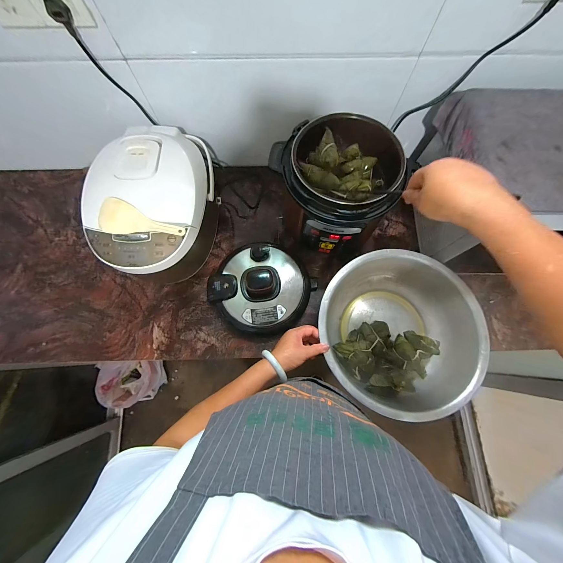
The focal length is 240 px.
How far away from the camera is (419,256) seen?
0.570 m

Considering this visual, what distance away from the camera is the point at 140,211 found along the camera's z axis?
48.1 centimetres

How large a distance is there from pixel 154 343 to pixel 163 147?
1.535ft

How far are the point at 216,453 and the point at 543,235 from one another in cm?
39.1

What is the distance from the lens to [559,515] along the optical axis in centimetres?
18.6

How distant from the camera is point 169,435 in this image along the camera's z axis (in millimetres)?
388

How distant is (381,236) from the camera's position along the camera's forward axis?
0.712m

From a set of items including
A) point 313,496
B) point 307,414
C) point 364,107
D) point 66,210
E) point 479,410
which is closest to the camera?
point 313,496

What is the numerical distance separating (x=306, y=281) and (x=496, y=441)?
4.161ft

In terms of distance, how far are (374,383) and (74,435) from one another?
125.1 centimetres

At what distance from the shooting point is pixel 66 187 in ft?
2.301

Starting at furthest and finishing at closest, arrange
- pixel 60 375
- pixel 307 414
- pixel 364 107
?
1. pixel 60 375
2. pixel 364 107
3. pixel 307 414

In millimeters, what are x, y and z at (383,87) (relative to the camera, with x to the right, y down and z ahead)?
(238, -452, 558)

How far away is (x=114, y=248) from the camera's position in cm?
49.9

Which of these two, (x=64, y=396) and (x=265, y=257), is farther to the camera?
(x=64, y=396)

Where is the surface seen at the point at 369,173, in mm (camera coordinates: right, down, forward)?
(202, -249, 552)

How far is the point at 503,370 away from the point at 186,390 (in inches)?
52.88

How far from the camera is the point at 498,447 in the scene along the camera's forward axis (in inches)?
43.02

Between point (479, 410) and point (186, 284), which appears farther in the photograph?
point (479, 410)

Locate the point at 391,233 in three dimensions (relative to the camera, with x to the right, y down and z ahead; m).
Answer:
(0.326, -0.141, 0.710)

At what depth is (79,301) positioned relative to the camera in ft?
2.149

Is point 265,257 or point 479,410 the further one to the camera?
point 479,410

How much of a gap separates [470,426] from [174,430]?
140.9 centimetres
